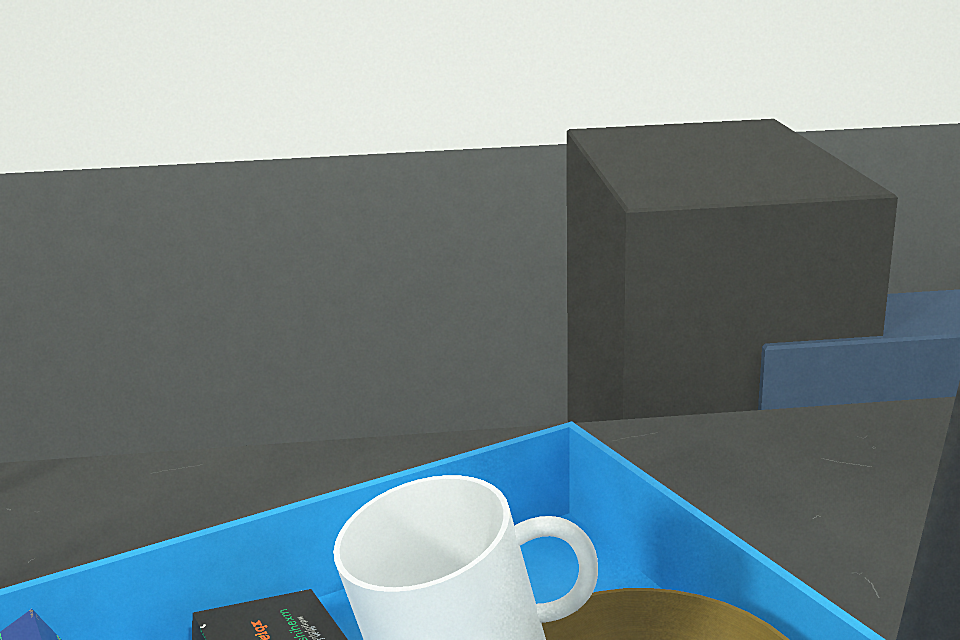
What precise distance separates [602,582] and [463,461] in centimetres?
12.4

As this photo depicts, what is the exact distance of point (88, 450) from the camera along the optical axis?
2.43 meters

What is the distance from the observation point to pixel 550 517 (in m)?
0.57

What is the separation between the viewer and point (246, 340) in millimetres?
2966

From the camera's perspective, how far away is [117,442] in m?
2.46

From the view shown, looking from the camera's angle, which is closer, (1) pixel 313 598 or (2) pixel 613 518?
(1) pixel 313 598

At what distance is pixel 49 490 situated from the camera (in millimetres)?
915

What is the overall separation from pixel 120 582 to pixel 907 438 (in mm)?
632

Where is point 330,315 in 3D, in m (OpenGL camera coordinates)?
(-0.408, 0.012, -3.112)

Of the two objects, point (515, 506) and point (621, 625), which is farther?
point (515, 506)

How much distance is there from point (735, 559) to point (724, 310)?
849 mm

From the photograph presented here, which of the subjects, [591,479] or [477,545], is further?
[591,479]

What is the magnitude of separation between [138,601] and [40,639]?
12.3 centimetres

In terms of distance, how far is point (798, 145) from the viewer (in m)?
1.72

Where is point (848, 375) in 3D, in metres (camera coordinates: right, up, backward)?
(0.496, -0.075, -1.536)

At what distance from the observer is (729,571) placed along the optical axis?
0.69 meters

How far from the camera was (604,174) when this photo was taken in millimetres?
1601
